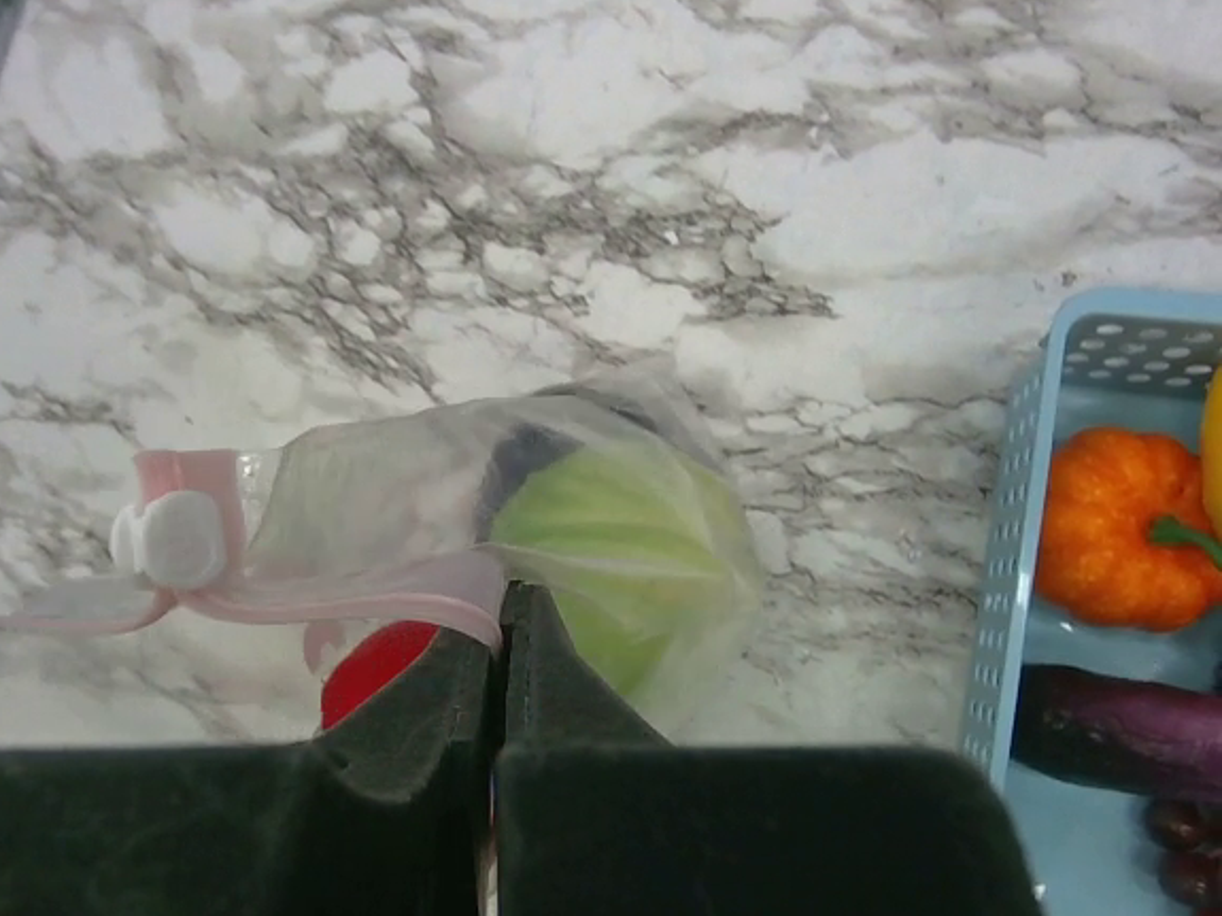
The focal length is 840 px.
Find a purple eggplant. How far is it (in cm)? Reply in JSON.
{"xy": [1133, 736], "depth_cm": 30.2}
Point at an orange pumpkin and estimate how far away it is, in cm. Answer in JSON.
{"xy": [1129, 555], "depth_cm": 31.3}
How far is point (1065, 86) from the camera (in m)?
0.39
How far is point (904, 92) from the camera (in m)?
0.41
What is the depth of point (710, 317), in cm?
41.7
